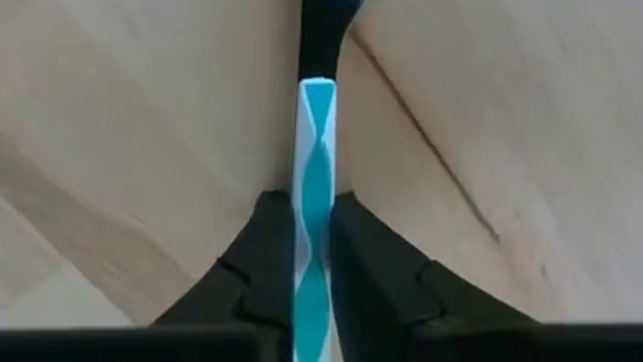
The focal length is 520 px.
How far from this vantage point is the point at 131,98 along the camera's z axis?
0.106 metres

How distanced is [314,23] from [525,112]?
4.7cm

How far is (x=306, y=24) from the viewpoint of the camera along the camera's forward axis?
93mm

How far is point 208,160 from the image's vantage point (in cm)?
11.3

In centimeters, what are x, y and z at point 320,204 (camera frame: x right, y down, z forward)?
(0.0, 0.4, 10.4)

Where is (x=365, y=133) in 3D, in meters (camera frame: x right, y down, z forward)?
(0.009, -0.010, 0.110)

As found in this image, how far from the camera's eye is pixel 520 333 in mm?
47

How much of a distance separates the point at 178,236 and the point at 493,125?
75 mm

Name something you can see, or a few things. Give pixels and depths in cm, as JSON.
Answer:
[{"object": "utensil", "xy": [314, 40], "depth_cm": 9.5}]

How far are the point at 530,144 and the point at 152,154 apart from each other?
80 mm

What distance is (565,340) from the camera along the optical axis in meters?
0.041

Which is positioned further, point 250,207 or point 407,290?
point 250,207

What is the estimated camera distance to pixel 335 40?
0.312ft

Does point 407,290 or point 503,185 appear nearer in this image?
point 407,290

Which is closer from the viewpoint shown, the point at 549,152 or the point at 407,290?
the point at 407,290

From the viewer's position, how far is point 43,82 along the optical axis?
4.09 inches

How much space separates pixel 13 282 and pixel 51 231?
0.022 metres

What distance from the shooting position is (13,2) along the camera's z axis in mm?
95
